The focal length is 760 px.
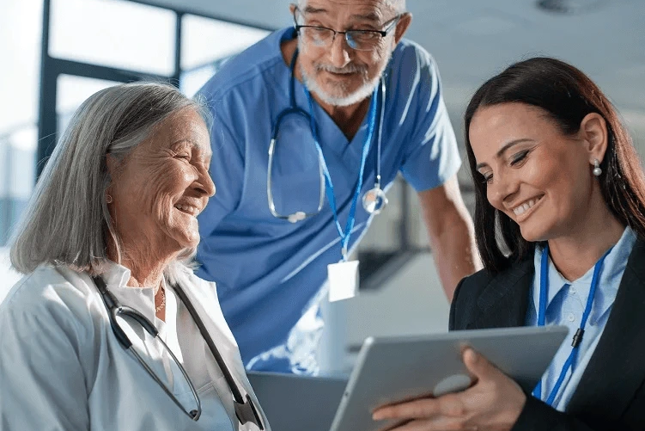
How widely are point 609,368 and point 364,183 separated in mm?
957

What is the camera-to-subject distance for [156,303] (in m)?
1.40

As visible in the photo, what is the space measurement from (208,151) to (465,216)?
893 mm

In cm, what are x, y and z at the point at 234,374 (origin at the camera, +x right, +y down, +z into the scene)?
(-17, 30, 144)

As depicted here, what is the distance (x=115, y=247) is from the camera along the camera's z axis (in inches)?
50.5

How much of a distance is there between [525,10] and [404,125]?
4230 mm

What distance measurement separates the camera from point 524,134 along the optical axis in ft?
3.98

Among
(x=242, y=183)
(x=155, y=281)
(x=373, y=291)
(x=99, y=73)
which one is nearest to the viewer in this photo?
(x=155, y=281)

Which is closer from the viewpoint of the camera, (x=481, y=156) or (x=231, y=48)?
(x=481, y=156)

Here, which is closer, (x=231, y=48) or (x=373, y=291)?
(x=231, y=48)

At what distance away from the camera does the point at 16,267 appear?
1.23 m

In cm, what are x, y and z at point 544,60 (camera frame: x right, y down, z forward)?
(37, -26, 126)

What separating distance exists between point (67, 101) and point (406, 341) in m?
5.06

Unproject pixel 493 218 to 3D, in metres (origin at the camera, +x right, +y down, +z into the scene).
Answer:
(0.32, 0.00, 1.43)

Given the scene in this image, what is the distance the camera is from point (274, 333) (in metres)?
1.93

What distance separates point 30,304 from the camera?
109 cm

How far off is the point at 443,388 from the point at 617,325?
1.08 ft

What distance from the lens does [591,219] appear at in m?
1.24

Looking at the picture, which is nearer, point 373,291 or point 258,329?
point 258,329

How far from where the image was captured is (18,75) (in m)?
5.38

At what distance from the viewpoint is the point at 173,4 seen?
563cm

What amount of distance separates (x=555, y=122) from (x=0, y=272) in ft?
16.8

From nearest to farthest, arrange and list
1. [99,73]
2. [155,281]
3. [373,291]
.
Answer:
[155,281], [99,73], [373,291]
